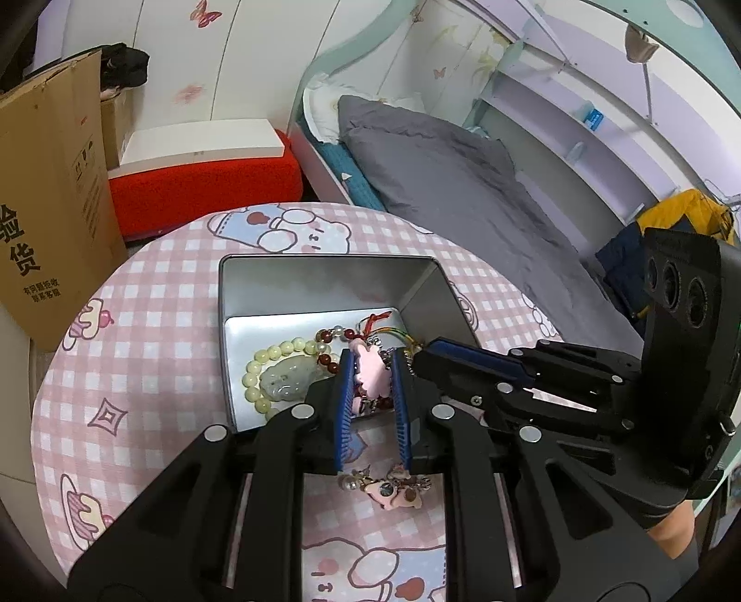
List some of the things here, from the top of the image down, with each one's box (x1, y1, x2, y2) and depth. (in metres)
white pillow: [303, 73, 425, 144]; 1.019 m
gray blanket: [339, 96, 643, 357]; 0.973 m
metal tray: [219, 255, 478, 431]; 0.178 m

